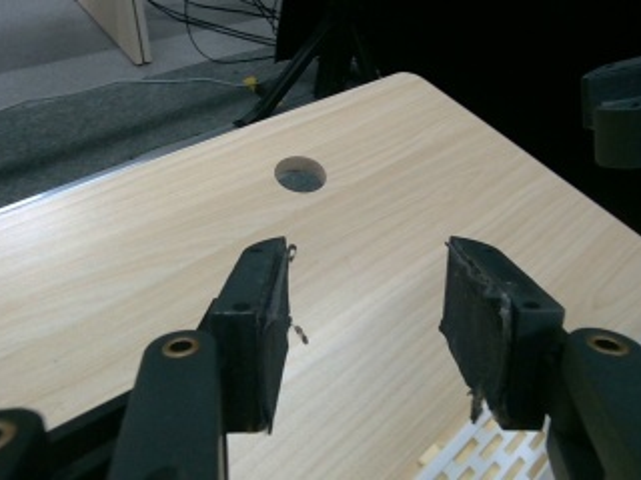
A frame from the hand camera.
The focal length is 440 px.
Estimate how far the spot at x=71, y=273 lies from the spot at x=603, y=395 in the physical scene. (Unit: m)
about 0.338 meters
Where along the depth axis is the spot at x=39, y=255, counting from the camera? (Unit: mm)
about 321 millimeters
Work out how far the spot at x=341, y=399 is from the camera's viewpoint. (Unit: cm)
about 28.8 centimeters
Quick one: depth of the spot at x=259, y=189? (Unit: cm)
about 39.5 centimeters
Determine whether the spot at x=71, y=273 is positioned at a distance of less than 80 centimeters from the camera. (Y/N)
Y
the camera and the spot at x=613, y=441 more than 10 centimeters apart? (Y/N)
N
